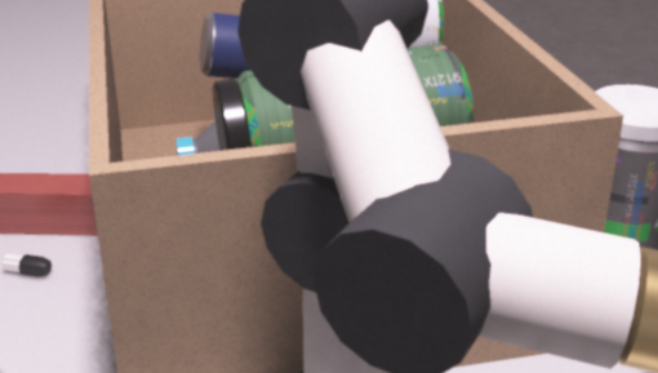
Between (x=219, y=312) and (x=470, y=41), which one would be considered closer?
(x=219, y=312)

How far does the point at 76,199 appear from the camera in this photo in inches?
27.35

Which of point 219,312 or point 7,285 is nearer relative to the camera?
point 219,312

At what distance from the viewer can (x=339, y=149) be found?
349mm

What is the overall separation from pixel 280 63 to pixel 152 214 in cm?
14.0

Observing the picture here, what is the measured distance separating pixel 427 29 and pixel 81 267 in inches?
12.43

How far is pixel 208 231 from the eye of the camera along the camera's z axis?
49.1cm

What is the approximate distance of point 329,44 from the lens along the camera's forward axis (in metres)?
0.363

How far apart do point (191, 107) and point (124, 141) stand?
75 mm

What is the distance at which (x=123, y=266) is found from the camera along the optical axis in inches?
19.28

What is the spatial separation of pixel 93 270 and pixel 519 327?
0.432m

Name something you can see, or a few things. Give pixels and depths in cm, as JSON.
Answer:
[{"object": "plug", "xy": [27, 265], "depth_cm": 65.7}, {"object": "block", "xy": [41, 204], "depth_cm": 69.8}]

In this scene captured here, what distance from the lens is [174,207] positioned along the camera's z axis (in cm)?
47.9

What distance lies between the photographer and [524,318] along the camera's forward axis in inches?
12.35

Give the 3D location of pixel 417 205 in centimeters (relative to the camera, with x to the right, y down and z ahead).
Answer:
(3.1, 0.7, 31.6)

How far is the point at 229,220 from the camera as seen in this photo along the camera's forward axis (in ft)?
1.610

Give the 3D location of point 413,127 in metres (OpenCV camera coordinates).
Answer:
(0.032, -0.023, 0.342)
